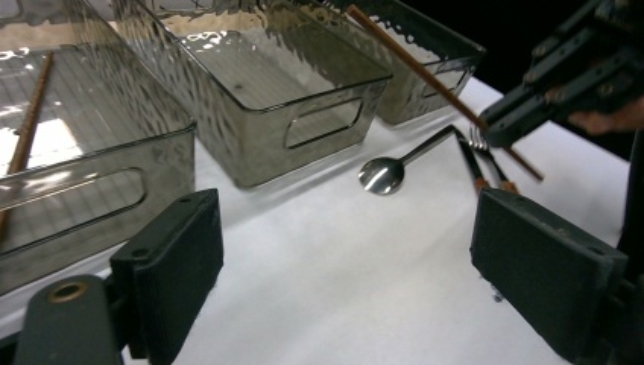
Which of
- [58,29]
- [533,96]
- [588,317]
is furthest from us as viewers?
[58,29]

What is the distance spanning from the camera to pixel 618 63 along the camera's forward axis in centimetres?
19.2

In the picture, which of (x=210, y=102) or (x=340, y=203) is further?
(x=340, y=203)

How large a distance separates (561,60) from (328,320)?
0.23 meters

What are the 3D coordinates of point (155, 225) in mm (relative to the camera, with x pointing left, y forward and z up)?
(38, 76, -10)

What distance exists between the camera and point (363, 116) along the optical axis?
304mm

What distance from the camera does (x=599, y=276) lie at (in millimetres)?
62

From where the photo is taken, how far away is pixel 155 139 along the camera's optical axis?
0.17 metres

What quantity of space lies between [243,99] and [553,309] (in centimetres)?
32.2

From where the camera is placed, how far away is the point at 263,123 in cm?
21.9

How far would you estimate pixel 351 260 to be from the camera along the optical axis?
0.24 meters

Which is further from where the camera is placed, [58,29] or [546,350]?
[58,29]

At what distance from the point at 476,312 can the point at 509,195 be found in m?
0.18

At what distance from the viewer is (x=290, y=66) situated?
394mm

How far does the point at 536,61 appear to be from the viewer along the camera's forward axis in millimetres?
233

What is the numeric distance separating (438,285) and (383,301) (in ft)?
0.16

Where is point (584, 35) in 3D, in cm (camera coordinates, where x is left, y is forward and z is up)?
(-17.2, 21.5, 9.7)

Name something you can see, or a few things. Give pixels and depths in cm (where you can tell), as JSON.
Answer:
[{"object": "steel spoon", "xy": [385, 174], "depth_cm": 31.0}, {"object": "fork", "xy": [480, 140]}]
